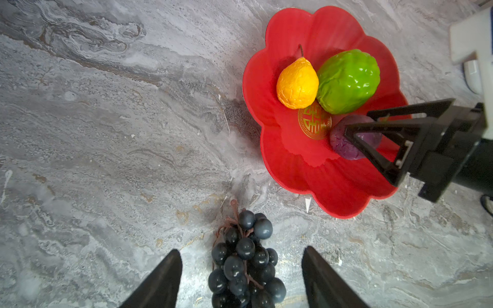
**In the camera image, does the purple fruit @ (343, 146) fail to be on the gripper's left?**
yes

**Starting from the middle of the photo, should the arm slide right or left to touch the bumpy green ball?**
right

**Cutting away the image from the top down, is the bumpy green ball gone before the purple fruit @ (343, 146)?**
yes

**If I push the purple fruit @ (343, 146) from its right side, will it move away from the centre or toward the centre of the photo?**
toward the centre

